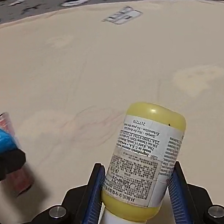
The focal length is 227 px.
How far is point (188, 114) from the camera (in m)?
0.25
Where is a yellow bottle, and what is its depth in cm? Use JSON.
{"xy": [144, 163], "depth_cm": 9.7}
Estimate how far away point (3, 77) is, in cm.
38.0
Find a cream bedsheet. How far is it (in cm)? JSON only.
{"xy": [171, 50], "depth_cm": 34.6}
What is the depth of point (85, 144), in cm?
24.3
